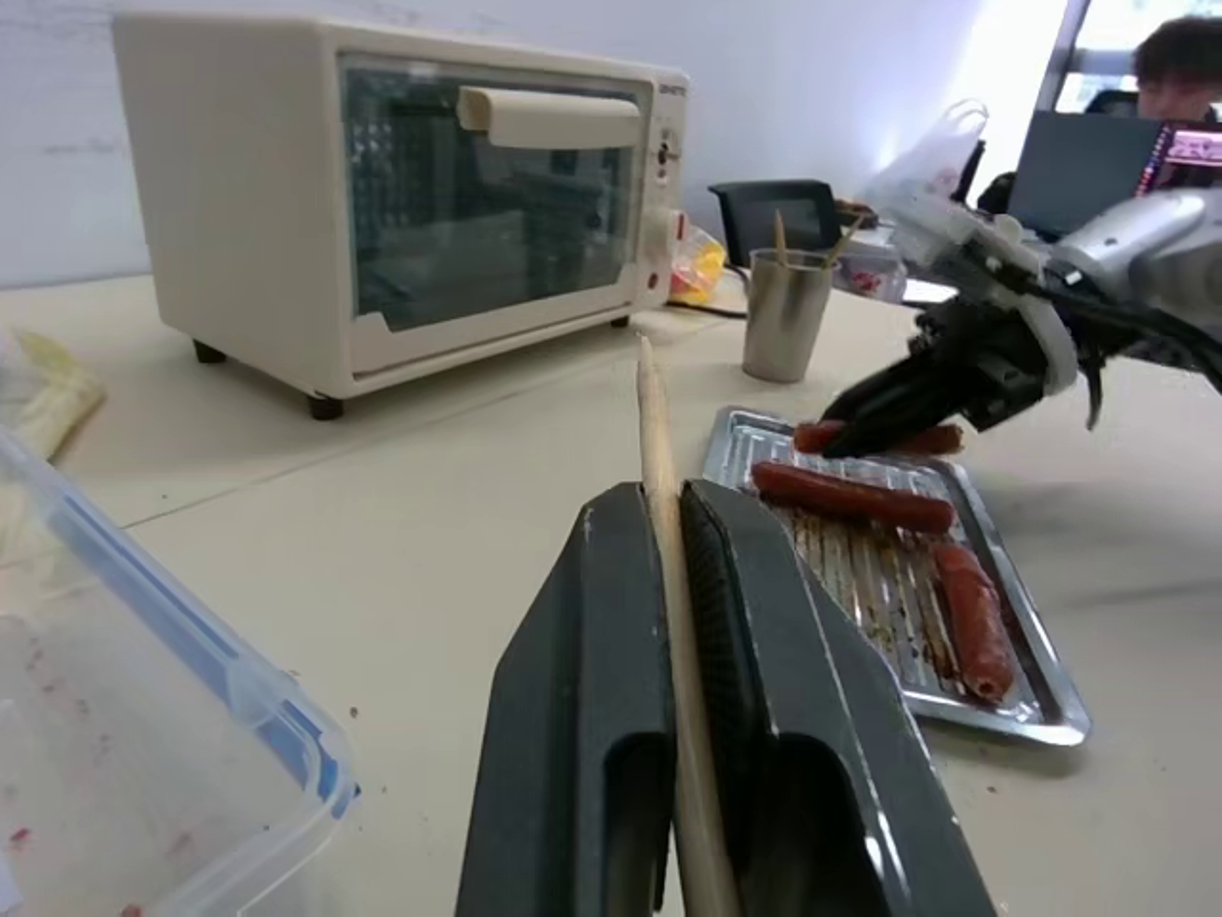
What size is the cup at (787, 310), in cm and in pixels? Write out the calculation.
Physical size ≈ 10.0 cm
Endpoints: (782, 381), (792, 251)
Size in the image = sqrt((792 - 782)^2 + (381 - 251)^2) = 130 px
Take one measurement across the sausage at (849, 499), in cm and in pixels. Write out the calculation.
Physical size ≈ 9.3 cm
Endpoints: (752, 478), (951, 523)
Size in the image = sqrt((951 - 752)^2 + (523 - 478)^2) = 204 px
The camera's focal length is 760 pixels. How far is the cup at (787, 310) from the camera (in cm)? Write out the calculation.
Depth = focal length * physical size / size in the image = 760 * 10.0 / 130 = 58.5 cm
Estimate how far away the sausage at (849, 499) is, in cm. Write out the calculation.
Depth = focal length * physical size / size in the image = 760 * 9.3 / 204 = 34.6 cm
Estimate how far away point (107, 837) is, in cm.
18.4
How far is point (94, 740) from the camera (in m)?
0.209
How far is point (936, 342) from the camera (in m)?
0.365
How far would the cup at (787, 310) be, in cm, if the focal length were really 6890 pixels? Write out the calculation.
Depth = focal length * physical size / size in the image = 6890 * 10.0 / 130 = 530.0 cm
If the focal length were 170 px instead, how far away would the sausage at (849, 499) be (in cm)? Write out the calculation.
Depth = focal length * physical size / size in the image = 170 * 9.3 / 204 = 7.8 cm
